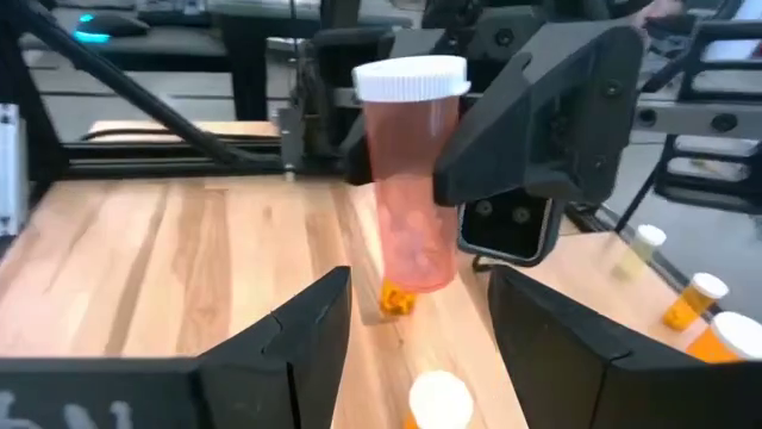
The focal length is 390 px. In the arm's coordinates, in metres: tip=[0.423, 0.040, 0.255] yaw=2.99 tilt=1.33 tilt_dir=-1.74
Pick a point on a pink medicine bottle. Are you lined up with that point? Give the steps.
Pink medicine bottle: at (414, 179)
Spot straight below the gripper: (424, 282)
Gap right in the image ≈ -0.007 m
Gap up in the image ≈ 0.004 m
Image right, in the arm's axes = (cos(yaw), sin(yaw)) = (cos(2.99), sin(2.99)) = (-0.989, 0.151)
Image up, in the arm's axes = (-sin(yaw), cos(yaw)) = (-0.151, -0.989)
Move = gap right × image right + gap up × image up = -0.007 × (-0.989, 0.151) + 0.004 × (-0.151, -0.989) = (0.006, -0.005) m
New position = tip + move = (0.423, 0.040) + (0.006, -0.005) = (0.429, 0.035) m
Distance to move = √(0.006² + (-0.005)²) = 0.008 m
Lined up (within 0.02 m)? 0.008 < 0.02, so yes
